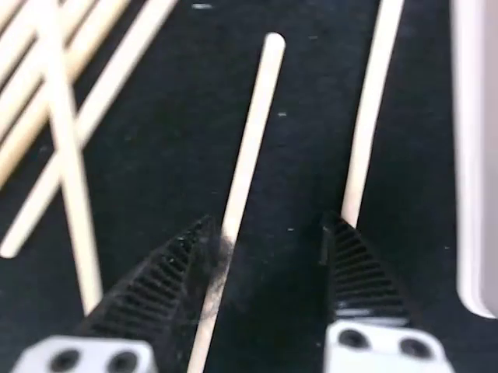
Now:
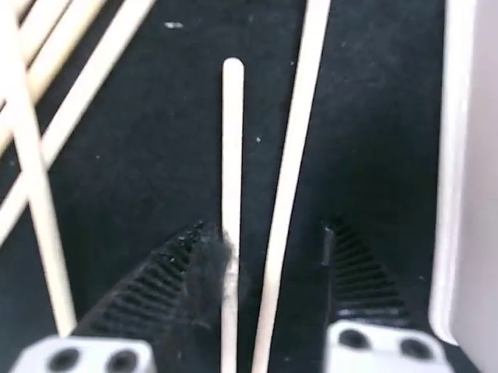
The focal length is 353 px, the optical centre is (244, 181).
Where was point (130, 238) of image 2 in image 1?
[159, 216]
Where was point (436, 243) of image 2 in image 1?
[459, 215]
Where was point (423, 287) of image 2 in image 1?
[449, 262]
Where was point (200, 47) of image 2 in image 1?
[227, 27]
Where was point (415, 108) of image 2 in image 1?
[432, 80]
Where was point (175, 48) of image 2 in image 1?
[203, 28]
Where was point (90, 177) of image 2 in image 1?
[122, 155]
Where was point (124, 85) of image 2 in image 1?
[155, 65]
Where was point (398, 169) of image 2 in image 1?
[419, 141]
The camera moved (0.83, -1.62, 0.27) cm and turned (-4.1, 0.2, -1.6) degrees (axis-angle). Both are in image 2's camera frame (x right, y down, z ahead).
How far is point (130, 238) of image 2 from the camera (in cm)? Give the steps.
In image 1: (159, 216)
Lens distortion: small
Without the rotation = (159, 216) rotated by (4.1, -0.2, 1.6) degrees = (157, 188)
Disparity in y = 188 - 238 = -50 px
Pixels from centre = 188 - 181 = 7 px
Depth = (focal length * move down - pixels from centre * move ahead) / disparity = (353 * (-1.62) - 7 * 0.27) / (-50) = (-571.86 - 1.89) / (-50) = -573.75 / (-50) = 11.5 cm
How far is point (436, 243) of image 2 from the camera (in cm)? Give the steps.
In image 1: (459, 215)
Lens distortion: small
Without the rotation = (459, 215) rotated by (4.1, -0.2, 1.6) degrees = (456, 196)
Disparity in y = 196 - 243 = -47 px
Pixels from centre = 196 - 181 = 15 px
Depth = (focal length * move down - pixels from centre * move ahead) / disparity = (353 * (-1.62) - 15 * 0.27) / (-47) = (-571.86 - 4.05) / (-47) = -575.91 / (-47) = 12.3 cm
